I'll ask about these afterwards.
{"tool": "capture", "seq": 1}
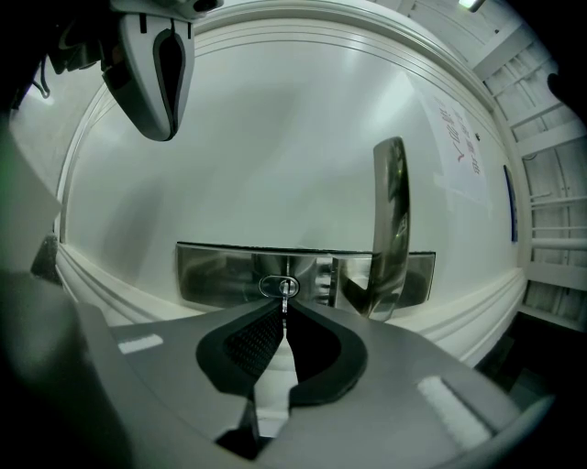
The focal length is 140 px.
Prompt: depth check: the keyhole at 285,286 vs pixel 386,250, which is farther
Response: The keyhole at 285,286.

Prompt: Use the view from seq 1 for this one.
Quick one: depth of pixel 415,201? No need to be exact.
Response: 14 centimeters.

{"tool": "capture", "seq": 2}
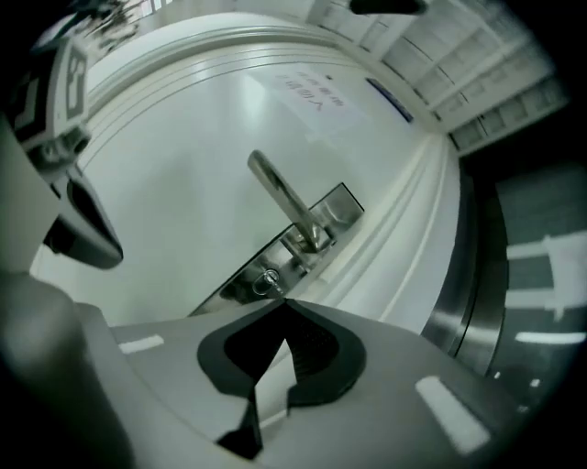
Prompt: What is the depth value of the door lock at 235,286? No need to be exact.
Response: 17 centimeters.

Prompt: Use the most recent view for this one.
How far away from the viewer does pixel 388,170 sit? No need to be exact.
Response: 28 centimeters.

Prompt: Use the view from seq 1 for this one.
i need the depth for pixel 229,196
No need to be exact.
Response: 14 centimeters.

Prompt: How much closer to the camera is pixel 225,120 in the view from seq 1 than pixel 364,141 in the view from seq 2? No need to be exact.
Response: 13 centimeters.

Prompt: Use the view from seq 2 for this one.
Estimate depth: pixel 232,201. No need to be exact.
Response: 19 centimeters.

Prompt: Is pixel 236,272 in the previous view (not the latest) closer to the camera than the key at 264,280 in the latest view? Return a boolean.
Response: True

